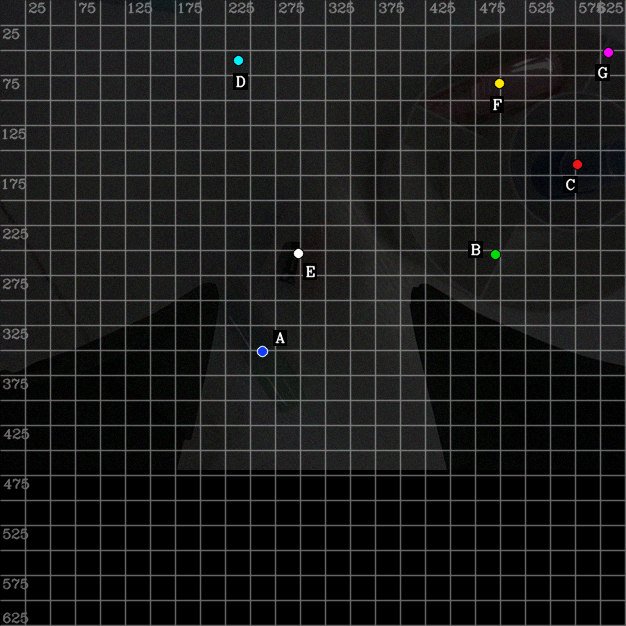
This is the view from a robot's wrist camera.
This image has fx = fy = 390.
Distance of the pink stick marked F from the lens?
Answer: Somewhere near 21.6 centimeters.
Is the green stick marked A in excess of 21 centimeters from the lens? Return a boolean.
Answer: True
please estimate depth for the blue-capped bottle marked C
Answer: 14.2 centimeters or so.
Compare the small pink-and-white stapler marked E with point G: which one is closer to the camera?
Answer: Point G, I think.
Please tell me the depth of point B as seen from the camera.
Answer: 19.9 centimeters from the camera.
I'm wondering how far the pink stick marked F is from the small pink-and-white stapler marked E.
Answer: 16.1 centimeters
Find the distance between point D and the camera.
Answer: 28.3 centimeters, roughly.
